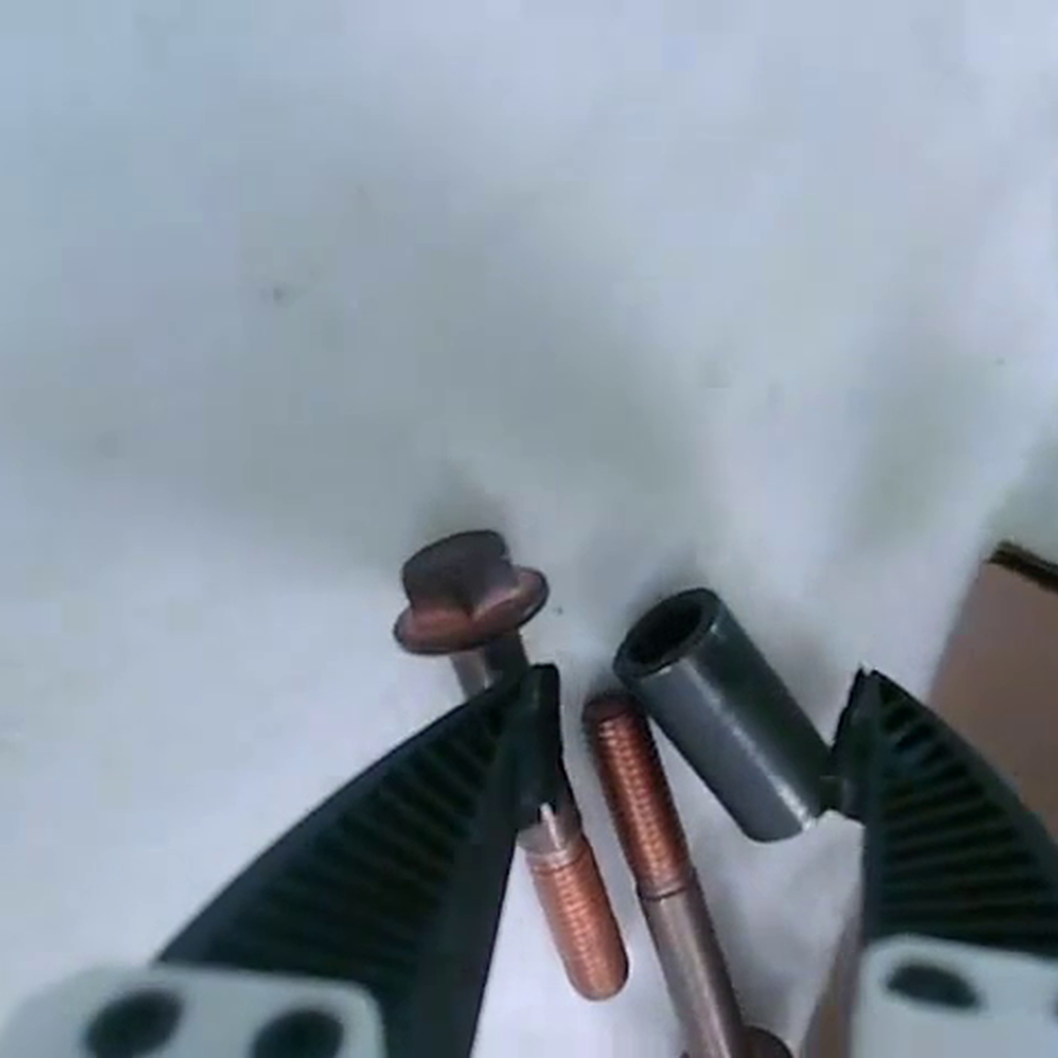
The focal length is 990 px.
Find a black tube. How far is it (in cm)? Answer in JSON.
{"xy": [686, 660], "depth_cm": 14.5}
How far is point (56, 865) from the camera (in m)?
0.147
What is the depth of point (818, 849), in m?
0.181
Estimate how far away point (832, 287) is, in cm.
14.8
